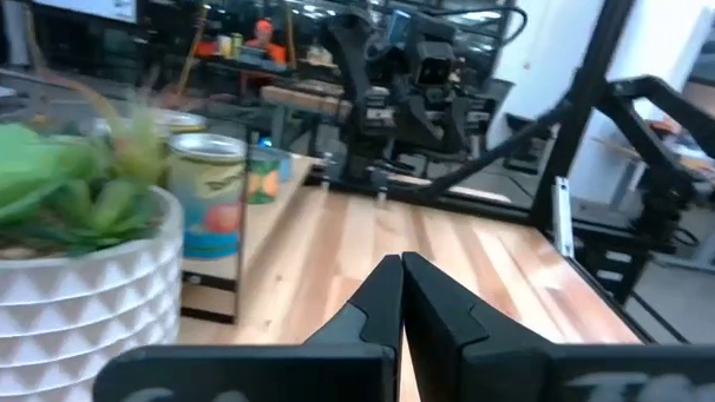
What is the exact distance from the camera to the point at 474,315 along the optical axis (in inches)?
2.66

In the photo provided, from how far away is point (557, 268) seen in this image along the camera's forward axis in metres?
0.578

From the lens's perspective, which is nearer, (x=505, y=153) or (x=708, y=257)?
(x=505, y=153)

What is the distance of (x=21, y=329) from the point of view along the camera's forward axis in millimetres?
178

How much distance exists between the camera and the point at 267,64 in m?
3.161

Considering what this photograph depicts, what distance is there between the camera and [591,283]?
0.551 meters

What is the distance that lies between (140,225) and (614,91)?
83.4 cm

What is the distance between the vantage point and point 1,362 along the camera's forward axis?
182mm

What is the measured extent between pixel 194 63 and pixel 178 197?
341.2cm

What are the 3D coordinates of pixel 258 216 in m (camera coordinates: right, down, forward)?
(-0.114, 0.018, 0.444)

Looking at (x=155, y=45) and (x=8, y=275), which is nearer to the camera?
(x=8, y=275)

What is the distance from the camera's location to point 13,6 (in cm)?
329.1

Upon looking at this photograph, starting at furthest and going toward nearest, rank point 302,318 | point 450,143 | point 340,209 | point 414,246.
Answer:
point 340,209
point 414,246
point 450,143
point 302,318

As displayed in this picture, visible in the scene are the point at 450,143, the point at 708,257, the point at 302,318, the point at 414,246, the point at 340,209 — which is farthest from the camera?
the point at 708,257

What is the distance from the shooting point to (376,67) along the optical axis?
61.1 centimetres

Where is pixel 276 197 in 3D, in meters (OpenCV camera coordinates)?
(-0.107, -0.005, 0.508)

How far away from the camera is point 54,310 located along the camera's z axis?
0.597 ft

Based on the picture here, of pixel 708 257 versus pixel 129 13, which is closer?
pixel 708 257

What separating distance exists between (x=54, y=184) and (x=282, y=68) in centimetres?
318.9

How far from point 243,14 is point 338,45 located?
3.116 metres

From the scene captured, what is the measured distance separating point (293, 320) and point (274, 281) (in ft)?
0.218

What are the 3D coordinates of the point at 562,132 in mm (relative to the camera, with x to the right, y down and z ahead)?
(374, -125, 687)

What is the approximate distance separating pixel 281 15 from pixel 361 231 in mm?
3330
